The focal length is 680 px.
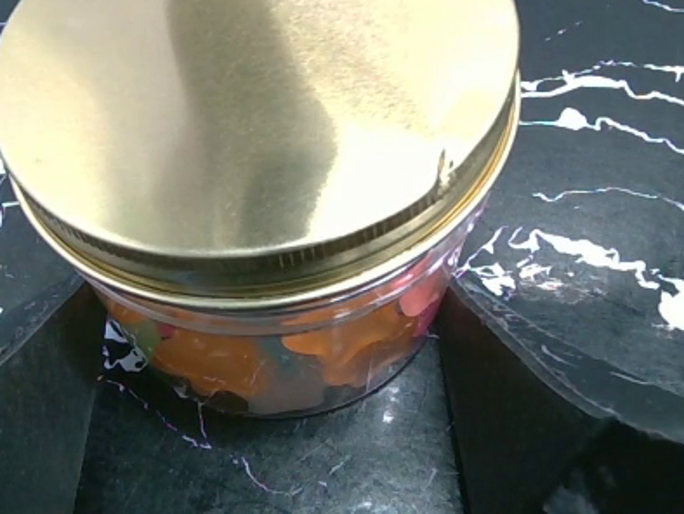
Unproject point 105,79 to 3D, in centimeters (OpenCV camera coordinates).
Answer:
(-3.5, -2.6, 9.6)

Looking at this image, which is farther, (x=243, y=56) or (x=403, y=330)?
(x=403, y=330)

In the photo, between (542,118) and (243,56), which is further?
(542,118)

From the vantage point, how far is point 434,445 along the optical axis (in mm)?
144

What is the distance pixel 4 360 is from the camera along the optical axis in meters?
0.092

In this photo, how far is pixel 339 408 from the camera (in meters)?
0.146

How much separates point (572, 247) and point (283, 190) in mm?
100

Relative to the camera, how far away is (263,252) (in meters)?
0.083

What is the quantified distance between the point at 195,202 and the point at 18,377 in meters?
0.039

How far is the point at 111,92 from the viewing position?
0.095 m

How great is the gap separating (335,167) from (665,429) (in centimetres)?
4.7

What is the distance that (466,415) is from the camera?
131mm

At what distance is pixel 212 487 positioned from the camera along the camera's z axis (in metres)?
0.139

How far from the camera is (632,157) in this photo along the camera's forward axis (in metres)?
0.178

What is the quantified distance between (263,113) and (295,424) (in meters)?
0.077

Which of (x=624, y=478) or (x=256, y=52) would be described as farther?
(x=256, y=52)

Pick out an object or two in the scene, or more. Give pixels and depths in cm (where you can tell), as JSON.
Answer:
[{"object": "round gold metal lid", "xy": [252, 63], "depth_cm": 9.6}, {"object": "small clear glass jar", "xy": [252, 384]}]

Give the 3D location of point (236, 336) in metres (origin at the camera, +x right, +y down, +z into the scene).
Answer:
(-0.016, 0.012, 0.101)
